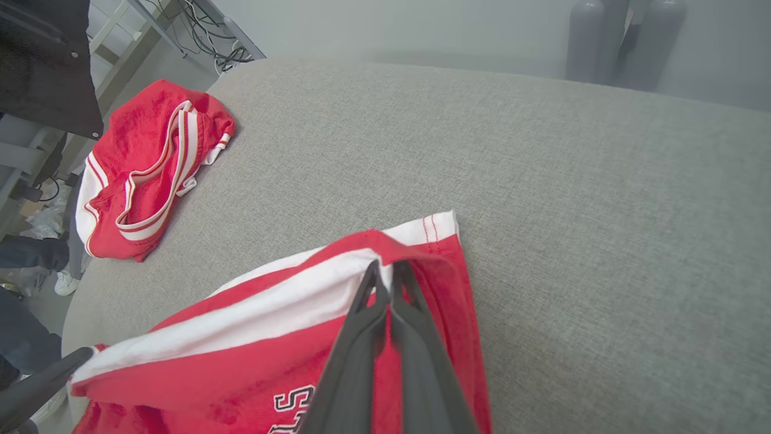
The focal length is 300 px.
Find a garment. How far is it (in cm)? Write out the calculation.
Pixel: (143, 146)
Edge pixels: (86, 249), (195, 91)
Size in the image = √((195 − 86)² + (249 − 91)²) = 192 px
Real size ≈ 20.6 cm
Distance from the camera = focal length × real size ÷ size in the image = 300 × 20.6 ÷ 192 = 32.2 cm
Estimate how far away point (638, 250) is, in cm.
11.6
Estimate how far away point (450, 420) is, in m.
0.05
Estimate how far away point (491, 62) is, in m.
0.49
